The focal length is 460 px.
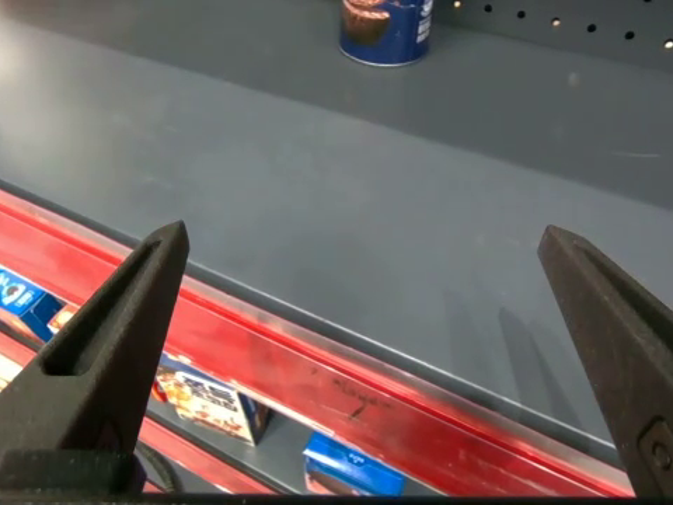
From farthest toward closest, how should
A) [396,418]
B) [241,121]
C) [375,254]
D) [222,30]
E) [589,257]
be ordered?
[222,30] → [241,121] → [375,254] → [396,418] → [589,257]

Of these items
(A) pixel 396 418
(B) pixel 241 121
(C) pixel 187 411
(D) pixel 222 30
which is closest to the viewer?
(A) pixel 396 418

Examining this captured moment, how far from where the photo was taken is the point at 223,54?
32.2 centimetres

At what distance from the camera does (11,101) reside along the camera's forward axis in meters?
0.283

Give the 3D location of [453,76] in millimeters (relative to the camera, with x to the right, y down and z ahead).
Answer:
(78, -118, 307)

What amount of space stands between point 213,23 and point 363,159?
0.610ft

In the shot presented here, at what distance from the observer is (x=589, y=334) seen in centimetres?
10.0

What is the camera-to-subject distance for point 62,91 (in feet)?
0.944

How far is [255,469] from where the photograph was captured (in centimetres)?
51.3

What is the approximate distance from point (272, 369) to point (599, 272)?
0.456 ft

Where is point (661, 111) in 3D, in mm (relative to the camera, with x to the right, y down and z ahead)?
(203, -88, 286)

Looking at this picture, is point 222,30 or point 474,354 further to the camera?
point 222,30

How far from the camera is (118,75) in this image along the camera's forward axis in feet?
0.982

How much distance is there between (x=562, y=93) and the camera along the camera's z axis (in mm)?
296

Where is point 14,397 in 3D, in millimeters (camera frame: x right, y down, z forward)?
(-50, 22, 70)

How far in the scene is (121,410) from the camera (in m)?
0.083

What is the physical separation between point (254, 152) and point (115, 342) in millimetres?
194

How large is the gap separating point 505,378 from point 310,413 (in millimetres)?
84

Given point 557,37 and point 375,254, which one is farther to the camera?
point 557,37

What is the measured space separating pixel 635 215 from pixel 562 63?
13.8 cm

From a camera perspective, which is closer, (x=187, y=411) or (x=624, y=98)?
(x=624, y=98)

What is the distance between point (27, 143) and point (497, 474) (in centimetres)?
29.4

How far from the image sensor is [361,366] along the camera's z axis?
0.604 feet
